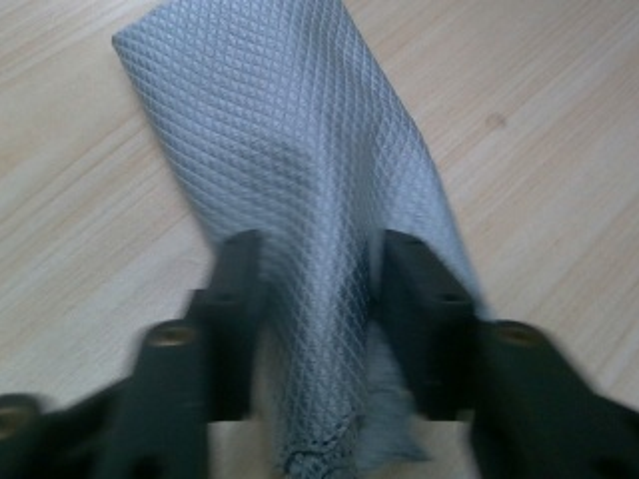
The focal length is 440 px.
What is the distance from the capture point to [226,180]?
103 mm

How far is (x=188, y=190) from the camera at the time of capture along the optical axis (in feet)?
0.365

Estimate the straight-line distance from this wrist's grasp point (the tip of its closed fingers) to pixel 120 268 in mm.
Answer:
55

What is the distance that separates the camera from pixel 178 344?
0.065 metres

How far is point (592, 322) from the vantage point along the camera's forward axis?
0.123m

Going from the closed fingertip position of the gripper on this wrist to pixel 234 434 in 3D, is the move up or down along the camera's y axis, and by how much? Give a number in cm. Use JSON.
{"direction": "down", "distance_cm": 3.5}

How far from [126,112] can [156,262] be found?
5.2 cm

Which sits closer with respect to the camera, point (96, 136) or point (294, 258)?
point (294, 258)

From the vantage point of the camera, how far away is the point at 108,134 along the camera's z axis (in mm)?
130

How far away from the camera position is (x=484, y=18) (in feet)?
0.508

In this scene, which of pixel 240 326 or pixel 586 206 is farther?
pixel 586 206

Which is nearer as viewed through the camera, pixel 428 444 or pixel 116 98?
pixel 428 444

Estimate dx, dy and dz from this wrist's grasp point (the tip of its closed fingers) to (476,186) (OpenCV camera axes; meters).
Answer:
(0.047, -0.023, 0.019)

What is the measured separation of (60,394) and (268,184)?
0.076m

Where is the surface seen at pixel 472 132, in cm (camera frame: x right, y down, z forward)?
(4.7, -3.3, 13.9)

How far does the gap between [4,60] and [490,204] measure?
0.163 m

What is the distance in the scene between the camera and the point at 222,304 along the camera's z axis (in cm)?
7.1

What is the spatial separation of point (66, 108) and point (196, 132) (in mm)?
57

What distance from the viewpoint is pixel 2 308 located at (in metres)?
0.110

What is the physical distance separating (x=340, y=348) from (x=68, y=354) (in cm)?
7.3

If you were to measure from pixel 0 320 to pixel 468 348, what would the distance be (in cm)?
11.6

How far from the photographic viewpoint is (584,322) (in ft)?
0.402

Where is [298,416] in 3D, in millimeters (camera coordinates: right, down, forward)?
(-5, 36, 89)

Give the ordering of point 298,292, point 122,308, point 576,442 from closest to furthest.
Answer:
point 576,442
point 298,292
point 122,308

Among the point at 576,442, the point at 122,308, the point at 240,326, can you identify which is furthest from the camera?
the point at 122,308

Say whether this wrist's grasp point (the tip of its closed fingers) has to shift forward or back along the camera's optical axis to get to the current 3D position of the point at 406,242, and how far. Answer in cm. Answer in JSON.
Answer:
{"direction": "back", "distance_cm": 2.3}

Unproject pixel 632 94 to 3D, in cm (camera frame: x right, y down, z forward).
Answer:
(10.0, -4.7, 14.8)
